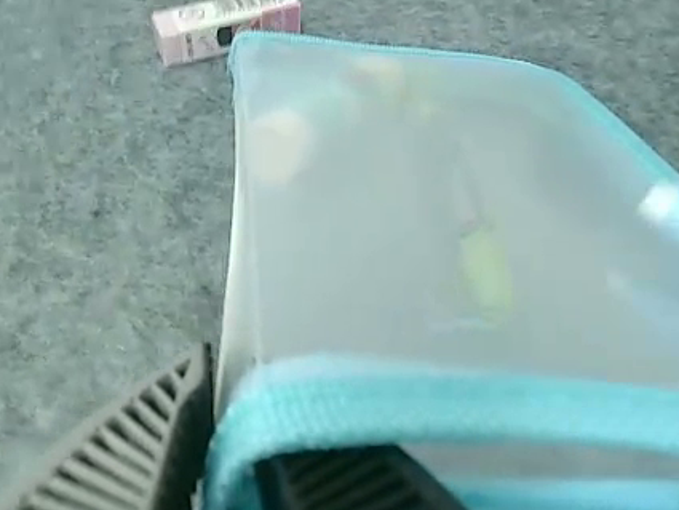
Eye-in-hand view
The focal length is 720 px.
sensor-to-pixel (x=24, y=115) distance (mm):
234
depth reading for pixel (x=302, y=483) (mm):
92
3D distance between pixel (x=155, y=424) and pixel (x=302, y=483) (mm):
24
